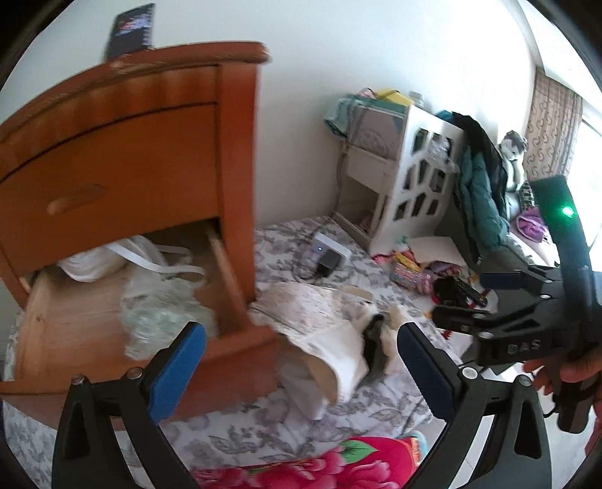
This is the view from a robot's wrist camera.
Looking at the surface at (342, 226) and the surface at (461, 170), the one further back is the surface at (342, 226).
